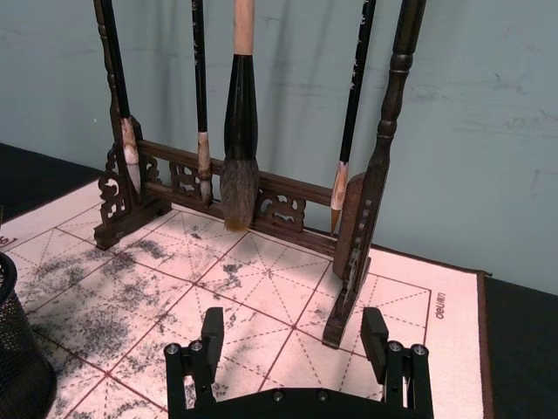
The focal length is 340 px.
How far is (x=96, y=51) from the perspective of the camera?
440 millimetres

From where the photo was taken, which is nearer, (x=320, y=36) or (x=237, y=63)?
(x=237, y=63)

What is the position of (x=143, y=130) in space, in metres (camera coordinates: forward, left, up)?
(0.468, 0.187, 0.109)

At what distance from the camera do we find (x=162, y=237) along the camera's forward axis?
376 mm

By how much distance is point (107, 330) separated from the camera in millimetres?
270

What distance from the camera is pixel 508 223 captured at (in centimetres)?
33.3

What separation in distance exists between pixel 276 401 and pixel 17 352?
17.5cm

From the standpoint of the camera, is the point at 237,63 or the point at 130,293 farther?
the point at 130,293

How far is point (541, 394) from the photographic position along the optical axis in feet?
0.776

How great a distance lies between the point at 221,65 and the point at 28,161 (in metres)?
0.358

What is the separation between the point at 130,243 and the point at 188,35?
0.791ft

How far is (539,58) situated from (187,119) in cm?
36.5

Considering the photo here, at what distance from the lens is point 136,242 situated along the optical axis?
369mm

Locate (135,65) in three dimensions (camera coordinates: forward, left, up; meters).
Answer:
(0.428, 0.182, 0.183)

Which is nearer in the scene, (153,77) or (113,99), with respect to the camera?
(113,99)

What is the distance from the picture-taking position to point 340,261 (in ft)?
0.915

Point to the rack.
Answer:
[264,187]

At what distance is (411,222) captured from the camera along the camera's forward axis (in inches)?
14.56
